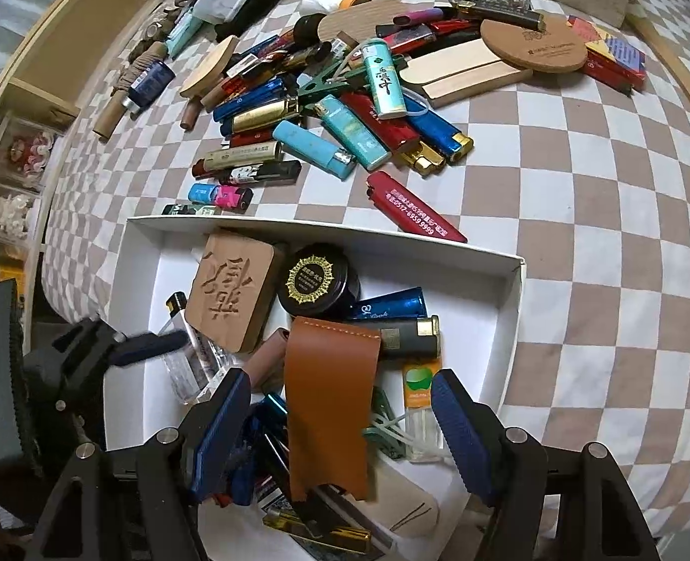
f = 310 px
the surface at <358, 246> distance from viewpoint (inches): 7
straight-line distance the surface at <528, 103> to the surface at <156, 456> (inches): 11
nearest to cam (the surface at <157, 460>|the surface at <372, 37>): surface at <157, 460>
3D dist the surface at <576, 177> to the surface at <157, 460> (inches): 10
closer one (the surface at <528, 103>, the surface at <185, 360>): surface at <528, 103>
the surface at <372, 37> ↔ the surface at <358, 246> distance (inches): 8
